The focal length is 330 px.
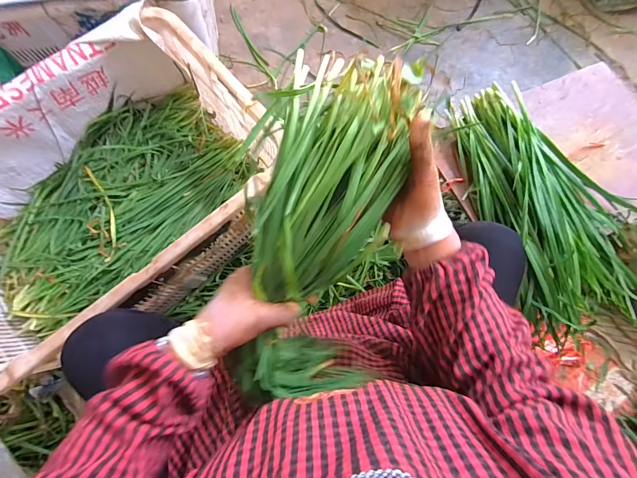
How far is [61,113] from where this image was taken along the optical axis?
721 mm

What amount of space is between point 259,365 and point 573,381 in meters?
0.894

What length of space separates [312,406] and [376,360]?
197 millimetres

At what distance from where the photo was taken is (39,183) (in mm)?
803

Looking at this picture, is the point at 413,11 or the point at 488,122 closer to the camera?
the point at 488,122

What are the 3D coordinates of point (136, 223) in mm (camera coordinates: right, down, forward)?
(-404, -34, 735)

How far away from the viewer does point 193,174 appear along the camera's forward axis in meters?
0.791

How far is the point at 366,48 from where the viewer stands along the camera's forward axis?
1.115 m

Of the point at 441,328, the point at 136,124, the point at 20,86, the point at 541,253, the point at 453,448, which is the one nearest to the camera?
the point at 453,448

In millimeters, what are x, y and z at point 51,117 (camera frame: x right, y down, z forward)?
(-572, -261, 712)

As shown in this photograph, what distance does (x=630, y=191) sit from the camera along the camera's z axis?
2.081 ft

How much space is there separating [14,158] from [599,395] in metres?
1.516

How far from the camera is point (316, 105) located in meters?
0.337

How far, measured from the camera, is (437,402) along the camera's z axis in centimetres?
30.0

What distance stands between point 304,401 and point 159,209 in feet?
2.010

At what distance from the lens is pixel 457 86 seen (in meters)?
1.039

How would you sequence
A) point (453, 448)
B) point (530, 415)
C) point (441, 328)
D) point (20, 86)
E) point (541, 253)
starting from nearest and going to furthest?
point (453, 448), point (530, 415), point (441, 328), point (541, 253), point (20, 86)

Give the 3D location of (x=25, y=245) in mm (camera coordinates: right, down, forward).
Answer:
(-650, 14, 736)

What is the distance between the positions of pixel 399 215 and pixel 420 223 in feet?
0.080

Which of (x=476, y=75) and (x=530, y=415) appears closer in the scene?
(x=530, y=415)

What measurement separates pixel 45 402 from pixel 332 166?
744 mm

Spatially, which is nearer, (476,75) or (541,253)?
(541,253)

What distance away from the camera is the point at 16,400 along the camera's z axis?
0.632 m
